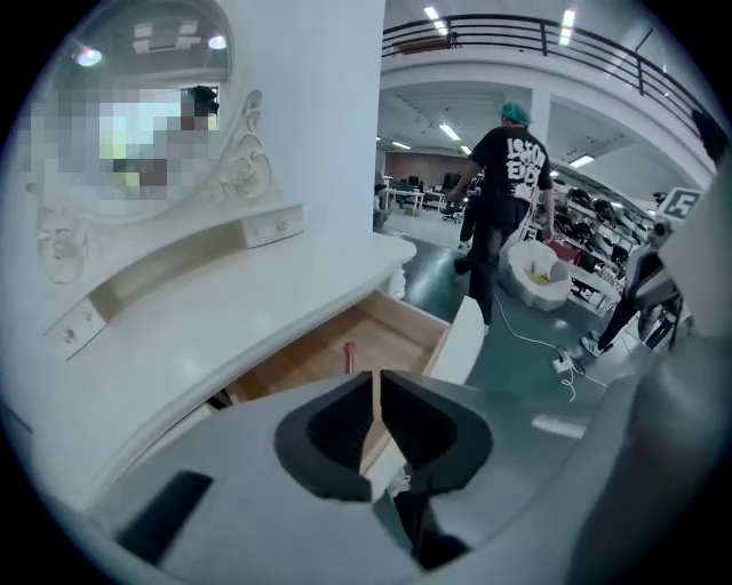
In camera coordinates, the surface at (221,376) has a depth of 6 inches.
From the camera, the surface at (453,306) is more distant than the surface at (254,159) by 48 inches.
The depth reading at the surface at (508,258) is 66 inches.
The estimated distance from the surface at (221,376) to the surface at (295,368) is 6 inches.
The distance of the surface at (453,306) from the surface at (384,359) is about 58 inches.
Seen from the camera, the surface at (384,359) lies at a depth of 13 inches.
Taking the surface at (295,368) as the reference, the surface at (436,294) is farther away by 57 inches.
